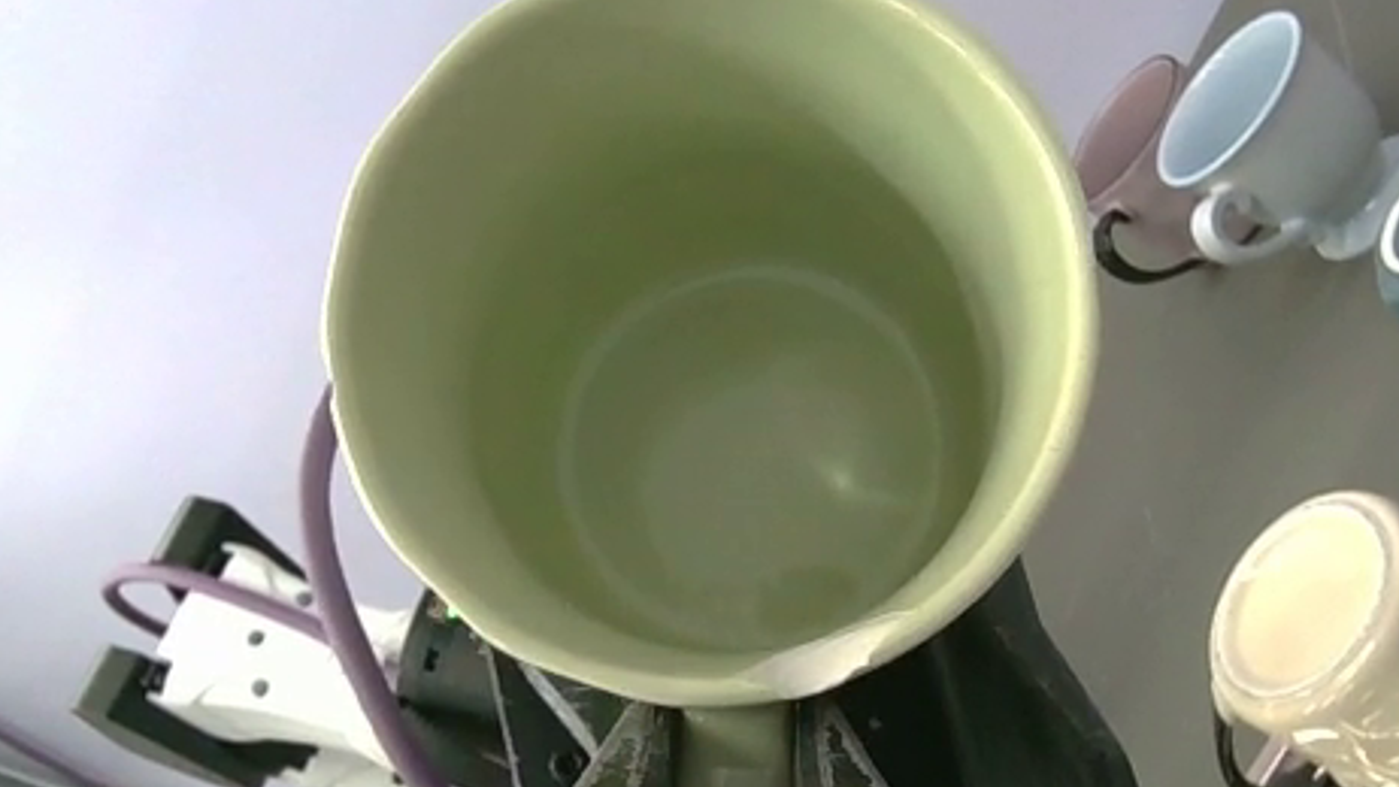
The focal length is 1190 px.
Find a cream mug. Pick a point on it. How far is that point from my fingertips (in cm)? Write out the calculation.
Where the fingertips would meet: at (742, 725), depth: about 14.9 cm
Cream mug: at (707, 325), depth: about 17.3 cm
Ahead = object depth - fingertip depth = 17.3 - 14.9 = 2.4 cm
Right of the fingertips: about -0.6 cm
Down from the fingertips: about -5.5 cm
Total distance = sqrt(ahead^2 + right^2 + down^2) = sqrt(2.4^2 + (-0.6)^2 + (-5.5)^2) = 6.0 cm
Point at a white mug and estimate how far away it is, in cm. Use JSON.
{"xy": [1273, 131], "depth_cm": 50.8}
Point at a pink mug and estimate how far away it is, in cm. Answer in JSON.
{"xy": [1124, 192], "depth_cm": 63.3}
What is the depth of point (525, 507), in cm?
16.3
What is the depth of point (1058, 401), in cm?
12.4
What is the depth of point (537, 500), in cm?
16.6
